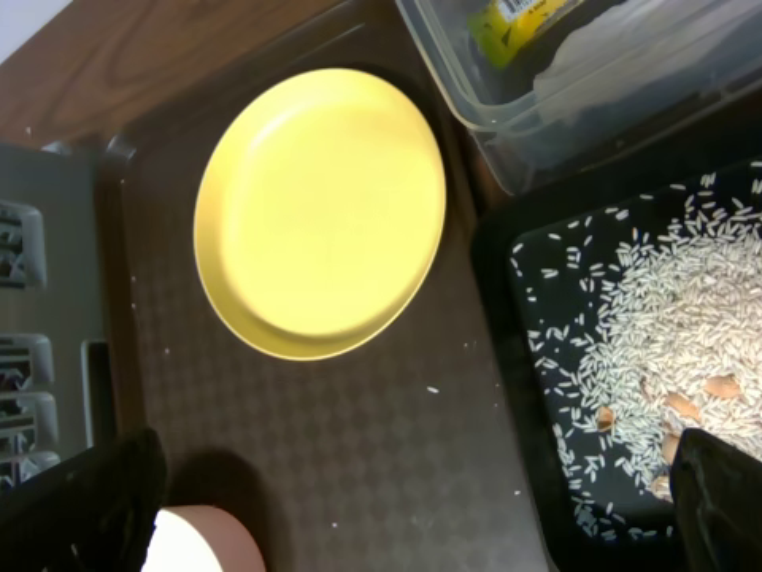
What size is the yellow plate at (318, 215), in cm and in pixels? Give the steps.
Real span ~ 18.6 cm
Edge pixels: (253, 346), (385, 82)
Span in the image = sqrt((385 - 253)**2 + (346 - 82)**2) = 295 px
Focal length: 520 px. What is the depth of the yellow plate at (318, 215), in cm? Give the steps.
Depth = focal length * real span / span in the image = 520 * 18.6 / 295 = 32.8 cm
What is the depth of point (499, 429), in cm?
27.9
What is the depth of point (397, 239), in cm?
31.1
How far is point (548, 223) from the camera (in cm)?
28.1
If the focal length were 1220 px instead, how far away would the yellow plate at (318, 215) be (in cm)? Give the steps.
Depth = focal length * real span / span in the image = 1220 * 18.6 / 295 = 76.9 cm
